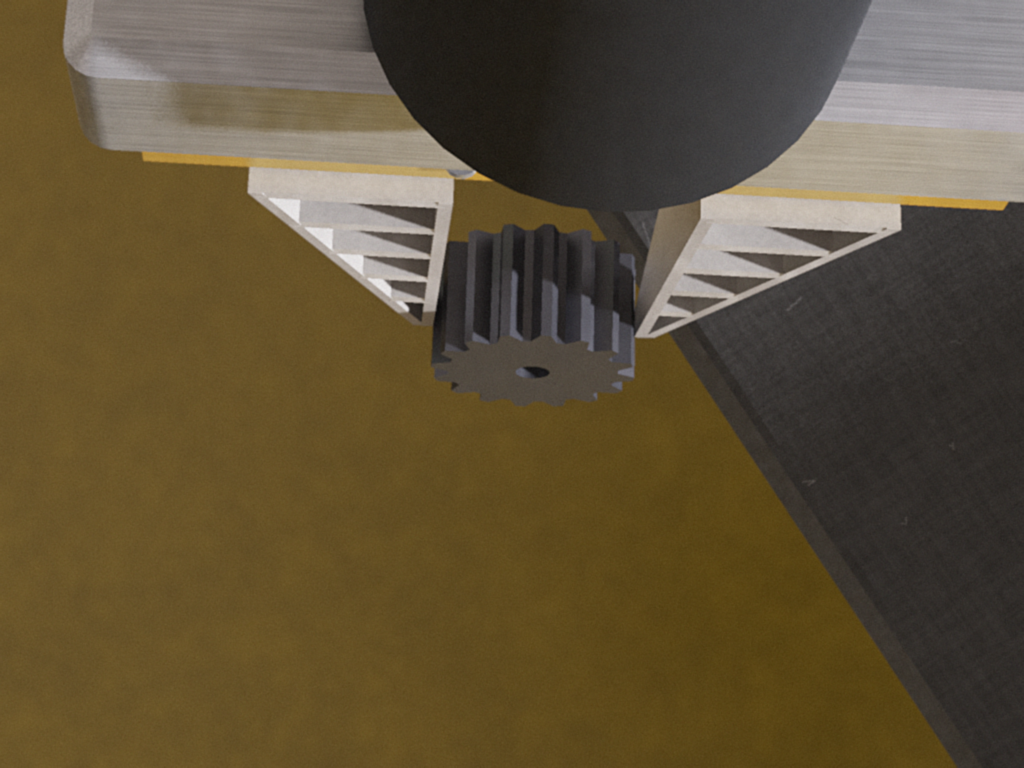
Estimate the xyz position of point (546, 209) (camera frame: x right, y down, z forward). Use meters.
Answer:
(0.023, -0.114, 1.541)

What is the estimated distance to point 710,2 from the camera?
246mm

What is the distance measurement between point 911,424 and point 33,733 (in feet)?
3.31

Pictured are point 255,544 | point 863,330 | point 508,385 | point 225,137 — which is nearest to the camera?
point 225,137

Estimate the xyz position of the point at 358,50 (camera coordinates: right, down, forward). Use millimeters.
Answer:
(-20, -43, 303)

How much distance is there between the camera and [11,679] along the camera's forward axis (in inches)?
58.10

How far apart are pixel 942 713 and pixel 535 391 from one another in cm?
18.6

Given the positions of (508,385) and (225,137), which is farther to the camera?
(508,385)

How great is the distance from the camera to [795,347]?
57.0 centimetres

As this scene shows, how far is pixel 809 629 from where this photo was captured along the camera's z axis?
1.49 meters

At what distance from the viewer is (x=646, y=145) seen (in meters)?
0.28

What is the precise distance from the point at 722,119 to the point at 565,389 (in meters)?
0.15

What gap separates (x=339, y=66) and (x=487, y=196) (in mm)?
1241

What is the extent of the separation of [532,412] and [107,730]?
1.098 feet

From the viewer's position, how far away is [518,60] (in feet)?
0.87

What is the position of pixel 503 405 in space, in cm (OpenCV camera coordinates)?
(-0.5, 1.4, 151.5)

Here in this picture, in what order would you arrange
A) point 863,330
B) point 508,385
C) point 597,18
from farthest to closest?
point 863,330
point 508,385
point 597,18

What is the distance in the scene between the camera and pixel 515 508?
1.50m

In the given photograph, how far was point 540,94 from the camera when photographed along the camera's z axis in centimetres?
26.9

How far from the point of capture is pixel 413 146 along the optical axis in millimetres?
320

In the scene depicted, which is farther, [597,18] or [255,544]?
[255,544]
